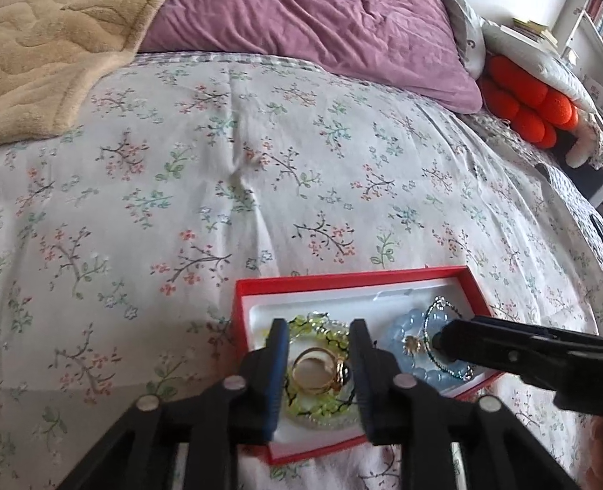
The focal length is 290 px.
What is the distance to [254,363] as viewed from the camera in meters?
0.089

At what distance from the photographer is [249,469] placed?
126 millimetres

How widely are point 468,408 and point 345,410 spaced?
83 millimetres

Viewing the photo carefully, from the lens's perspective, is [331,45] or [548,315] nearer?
[548,315]

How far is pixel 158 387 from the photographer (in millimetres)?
137

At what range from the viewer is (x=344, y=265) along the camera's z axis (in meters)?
0.234

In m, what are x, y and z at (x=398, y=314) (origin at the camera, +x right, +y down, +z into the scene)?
(0.063, 0.045, 0.177)

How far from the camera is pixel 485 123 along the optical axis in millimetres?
583

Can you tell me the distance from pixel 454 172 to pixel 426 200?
3.83 inches

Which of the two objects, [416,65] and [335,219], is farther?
[416,65]

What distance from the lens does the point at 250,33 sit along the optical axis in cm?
39.2

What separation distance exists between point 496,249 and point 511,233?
0.215 ft

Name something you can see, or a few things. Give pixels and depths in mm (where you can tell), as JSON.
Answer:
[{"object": "gold ring", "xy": [318, 374]}, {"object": "pale blue bead bracelet", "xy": [404, 332]}, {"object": "yellow-green bead bracelet", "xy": [311, 406]}, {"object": "purple duvet", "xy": [311, 24], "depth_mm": 421}, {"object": "red jewelry box", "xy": [353, 280], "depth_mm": 168}, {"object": "orange cushion", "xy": [530, 103], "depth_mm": 590}]

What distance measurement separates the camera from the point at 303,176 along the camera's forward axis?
0.278 metres

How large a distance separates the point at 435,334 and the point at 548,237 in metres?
0.417

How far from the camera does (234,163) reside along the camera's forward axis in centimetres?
26.3

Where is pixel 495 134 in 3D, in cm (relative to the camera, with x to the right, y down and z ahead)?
(47.0, -28.0, 54.7)

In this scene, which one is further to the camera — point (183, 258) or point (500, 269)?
point (500, 269)
